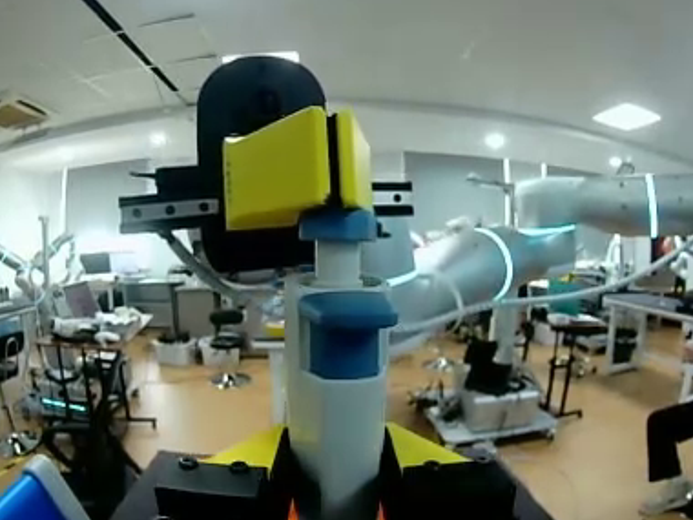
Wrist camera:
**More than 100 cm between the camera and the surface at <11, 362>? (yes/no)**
yes

